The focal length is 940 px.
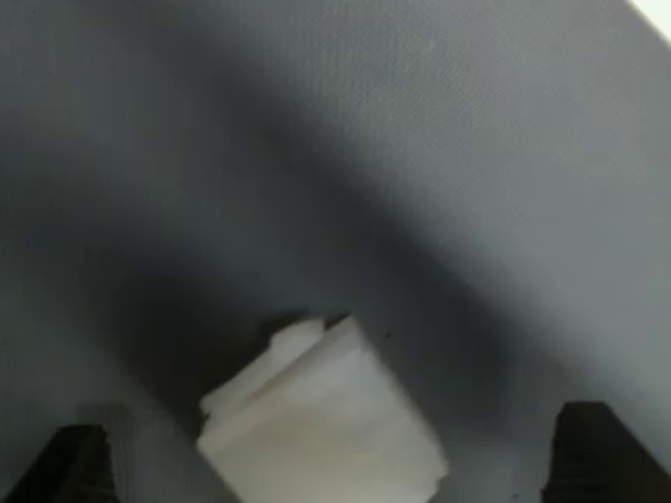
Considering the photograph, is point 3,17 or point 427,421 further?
point 427,421

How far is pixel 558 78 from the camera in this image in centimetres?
11.9

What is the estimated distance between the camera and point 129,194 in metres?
0.12

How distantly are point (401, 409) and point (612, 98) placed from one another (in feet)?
0.16

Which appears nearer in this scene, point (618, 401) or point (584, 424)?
point (584, 424)

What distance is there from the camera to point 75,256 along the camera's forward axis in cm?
12.1

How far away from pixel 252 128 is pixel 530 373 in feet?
0.17

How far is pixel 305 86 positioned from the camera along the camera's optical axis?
0.12 m

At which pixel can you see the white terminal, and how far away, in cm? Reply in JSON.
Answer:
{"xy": [322, 446], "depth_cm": 12.4}

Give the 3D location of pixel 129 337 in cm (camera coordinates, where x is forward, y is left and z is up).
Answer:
(12.5, 2.7, -1.1)

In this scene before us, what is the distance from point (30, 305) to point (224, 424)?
30 mm

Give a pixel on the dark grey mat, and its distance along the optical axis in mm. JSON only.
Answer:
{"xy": [188, 87], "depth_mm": 116}

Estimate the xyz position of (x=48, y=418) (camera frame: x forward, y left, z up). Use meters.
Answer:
(0.128, 0.039, -0.023)

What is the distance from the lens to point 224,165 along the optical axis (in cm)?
12.0

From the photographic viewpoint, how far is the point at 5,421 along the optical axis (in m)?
0.13

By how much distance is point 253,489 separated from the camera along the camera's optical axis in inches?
4.91

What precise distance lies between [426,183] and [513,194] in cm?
1.1

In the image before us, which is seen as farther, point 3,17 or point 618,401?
point 618,401

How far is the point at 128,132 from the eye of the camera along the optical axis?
11.8 centimetres
